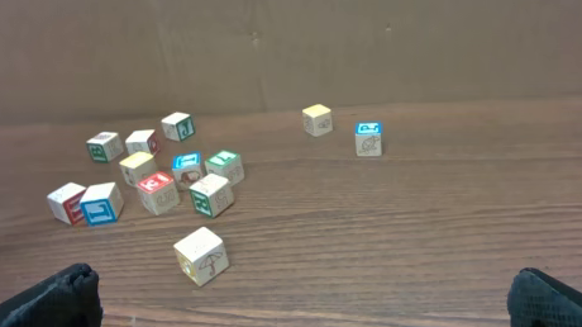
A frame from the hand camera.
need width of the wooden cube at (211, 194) Around 4.4 centimeters.
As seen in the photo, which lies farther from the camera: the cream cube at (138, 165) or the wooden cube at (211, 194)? The cream cube.
